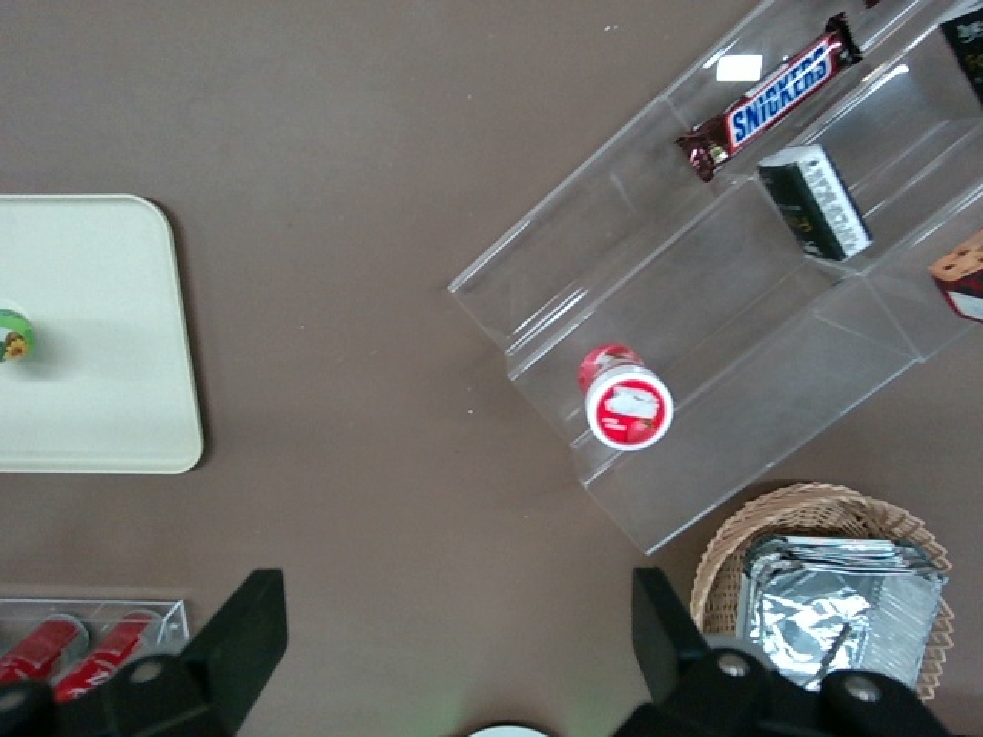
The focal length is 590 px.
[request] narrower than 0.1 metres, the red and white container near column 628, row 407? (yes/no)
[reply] Yes.
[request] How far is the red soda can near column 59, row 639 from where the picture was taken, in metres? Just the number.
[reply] 0.609
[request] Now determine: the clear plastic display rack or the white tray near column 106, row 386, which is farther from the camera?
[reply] white tray
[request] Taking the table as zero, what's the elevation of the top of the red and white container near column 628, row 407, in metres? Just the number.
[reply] 0.173
